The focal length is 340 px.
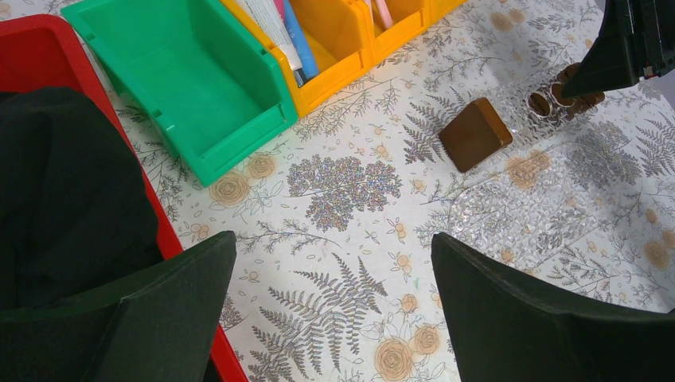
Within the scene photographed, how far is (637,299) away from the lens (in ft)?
1.416

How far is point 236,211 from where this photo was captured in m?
0.347

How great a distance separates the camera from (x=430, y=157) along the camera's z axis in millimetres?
426

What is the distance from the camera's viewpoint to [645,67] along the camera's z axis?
13.84 inches

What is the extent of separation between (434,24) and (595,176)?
1.053ft

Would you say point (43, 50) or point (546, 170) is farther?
point (546, 170)

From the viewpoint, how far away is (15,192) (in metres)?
0.214

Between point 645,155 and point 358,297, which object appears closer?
point 358,297

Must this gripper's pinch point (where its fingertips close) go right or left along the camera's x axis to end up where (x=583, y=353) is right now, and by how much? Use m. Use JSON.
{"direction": "right", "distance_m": 0.044}

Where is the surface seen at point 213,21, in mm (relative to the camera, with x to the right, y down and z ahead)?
(-127, -175, 342)

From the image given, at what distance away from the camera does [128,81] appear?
27.9cm

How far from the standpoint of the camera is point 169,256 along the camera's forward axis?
0.248m

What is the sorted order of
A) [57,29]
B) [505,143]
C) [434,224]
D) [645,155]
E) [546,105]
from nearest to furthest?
[57,29] < [505,143] < [434,224] < [546,105] < [645,155]

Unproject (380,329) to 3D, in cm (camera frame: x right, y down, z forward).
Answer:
(4.1, 13.5, 34.3)

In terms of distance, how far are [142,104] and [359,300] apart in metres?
0.266

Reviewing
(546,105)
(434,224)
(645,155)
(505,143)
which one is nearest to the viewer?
(505,143)

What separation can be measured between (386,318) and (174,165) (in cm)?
26.7

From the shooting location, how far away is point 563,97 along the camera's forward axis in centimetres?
43.4

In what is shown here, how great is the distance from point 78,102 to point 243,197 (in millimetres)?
162

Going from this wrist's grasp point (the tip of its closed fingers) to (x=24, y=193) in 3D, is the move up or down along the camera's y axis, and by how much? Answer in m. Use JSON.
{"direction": "up", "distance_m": 0.019}

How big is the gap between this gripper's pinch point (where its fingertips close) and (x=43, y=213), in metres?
0.200

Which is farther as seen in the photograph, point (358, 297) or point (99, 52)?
point (358, 297)

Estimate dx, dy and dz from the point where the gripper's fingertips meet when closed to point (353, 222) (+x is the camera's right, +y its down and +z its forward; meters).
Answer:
(0.017, 0.011, 0.224)

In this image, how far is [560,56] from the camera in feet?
1.824

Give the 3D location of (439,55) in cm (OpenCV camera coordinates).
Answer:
(14.4, -20.0, 48.8)

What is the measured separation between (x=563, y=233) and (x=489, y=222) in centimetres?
11.0

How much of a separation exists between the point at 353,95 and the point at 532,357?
0.391 m
